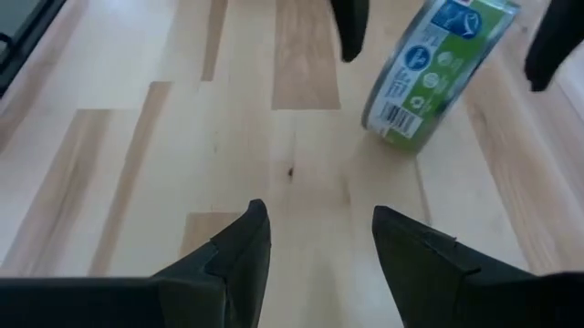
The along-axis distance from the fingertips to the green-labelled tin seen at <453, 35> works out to 3.4cm.
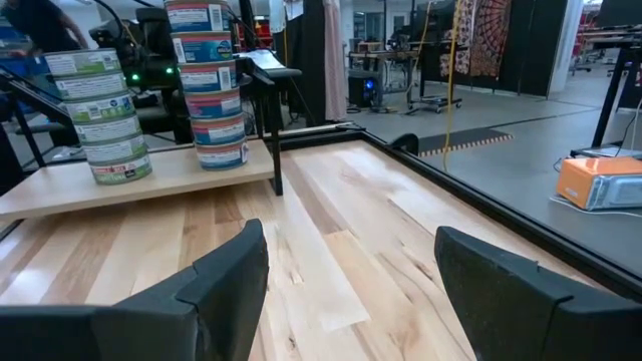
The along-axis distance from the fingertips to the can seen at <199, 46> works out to 39.1cm.
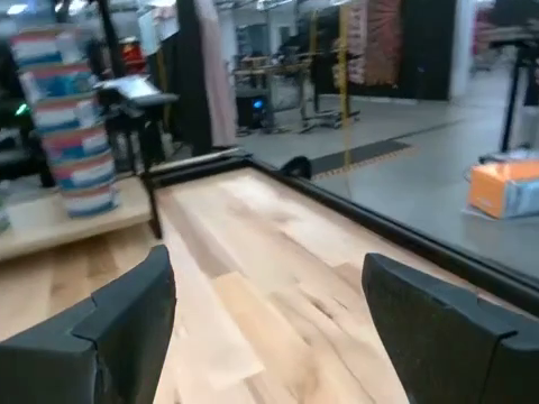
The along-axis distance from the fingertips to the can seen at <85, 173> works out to 38.4cm.
